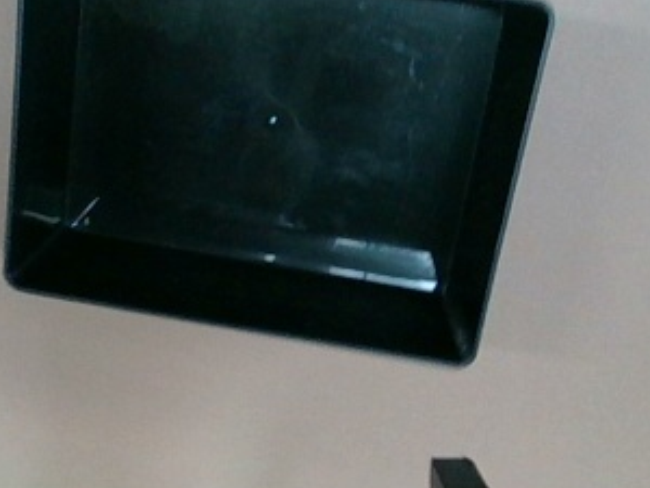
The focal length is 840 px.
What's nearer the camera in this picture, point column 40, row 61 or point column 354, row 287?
point column 40, row 61
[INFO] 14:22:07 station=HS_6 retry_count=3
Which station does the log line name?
The log line names station HS_6.
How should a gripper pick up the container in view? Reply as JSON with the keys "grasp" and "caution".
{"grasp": "pinch one side wall at the rim", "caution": "lift slowly and keep it level, as the smooth surface may slip"}
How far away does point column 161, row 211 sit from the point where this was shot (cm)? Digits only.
65.1
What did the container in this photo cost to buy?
Can't tell from a photo.
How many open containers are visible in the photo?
There is one open container.
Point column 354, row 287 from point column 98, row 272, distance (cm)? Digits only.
19.1
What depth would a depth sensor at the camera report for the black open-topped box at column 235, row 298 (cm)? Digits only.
60.7
